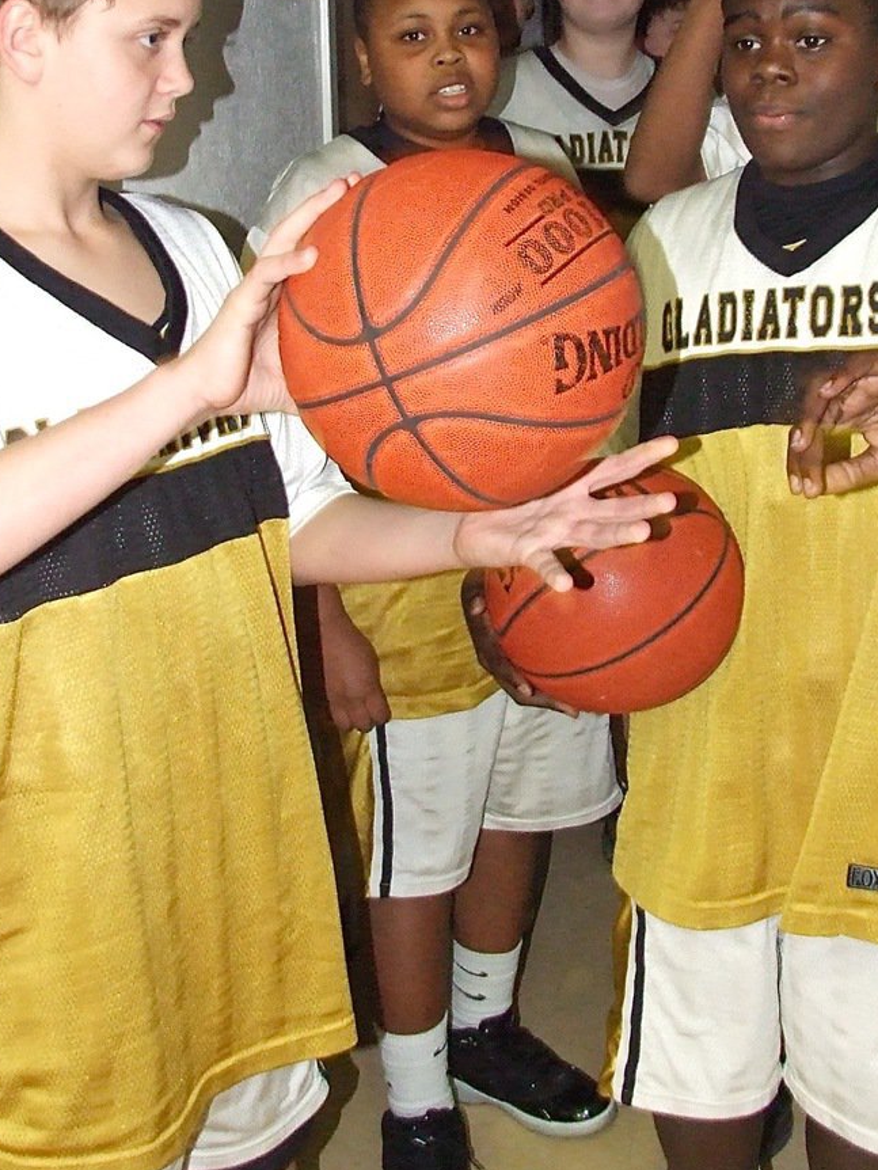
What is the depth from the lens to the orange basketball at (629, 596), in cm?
169.7
